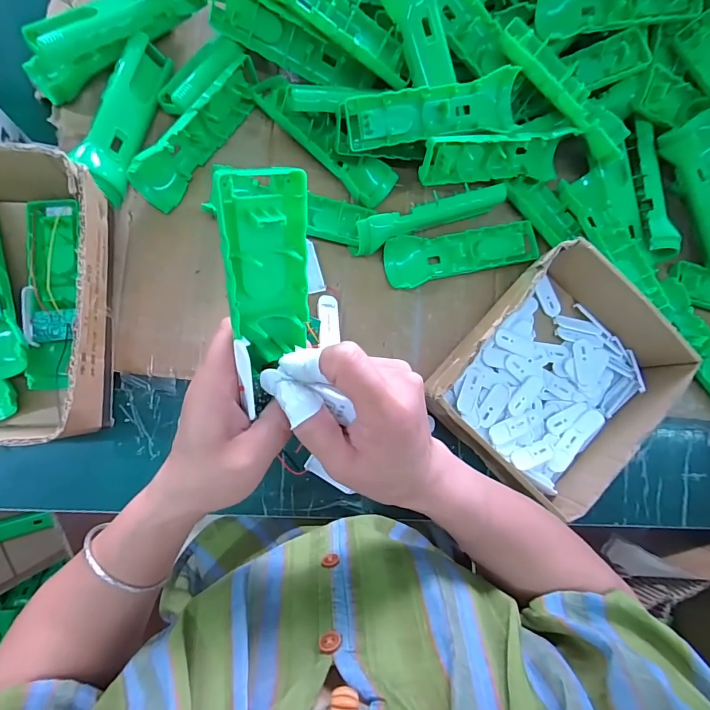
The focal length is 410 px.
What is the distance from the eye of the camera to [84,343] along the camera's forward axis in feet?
1.02

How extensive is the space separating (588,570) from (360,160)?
41.1cm

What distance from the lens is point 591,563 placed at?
0.30 m

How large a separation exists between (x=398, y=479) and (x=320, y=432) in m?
0.05

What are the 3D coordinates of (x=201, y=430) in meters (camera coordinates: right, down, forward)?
(-0.080, 0.039, 0.208)

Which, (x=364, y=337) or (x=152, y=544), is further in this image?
(x=364, y=337)

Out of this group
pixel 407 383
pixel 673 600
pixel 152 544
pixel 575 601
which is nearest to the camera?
pixel 407 383

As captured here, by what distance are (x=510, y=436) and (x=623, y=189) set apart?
0.968ft

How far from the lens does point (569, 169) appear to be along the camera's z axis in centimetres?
50.7

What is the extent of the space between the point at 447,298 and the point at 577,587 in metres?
0.28

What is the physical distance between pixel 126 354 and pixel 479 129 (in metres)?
0.39

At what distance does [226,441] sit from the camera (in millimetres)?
211

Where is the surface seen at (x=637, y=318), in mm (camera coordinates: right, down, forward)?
(278, -34, 416)

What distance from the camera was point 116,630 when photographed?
247 millimetres

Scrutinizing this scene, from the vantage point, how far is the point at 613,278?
1.329ft

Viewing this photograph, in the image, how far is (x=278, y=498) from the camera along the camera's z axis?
39.1cm

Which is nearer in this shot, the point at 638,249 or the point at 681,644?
the point at 681,644

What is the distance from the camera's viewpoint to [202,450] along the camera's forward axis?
20.8 centimetres

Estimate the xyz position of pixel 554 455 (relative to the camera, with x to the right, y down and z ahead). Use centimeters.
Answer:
(20.0, 10.3, 41.4)

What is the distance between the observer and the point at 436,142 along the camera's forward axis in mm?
375

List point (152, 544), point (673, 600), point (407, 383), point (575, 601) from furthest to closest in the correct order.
point (673, 600) > point (575, 601) > point (152, 544) > point (407, 383)

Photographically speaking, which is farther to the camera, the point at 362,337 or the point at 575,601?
the point at 362,337

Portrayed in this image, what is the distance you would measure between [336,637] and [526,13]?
22.27 inches
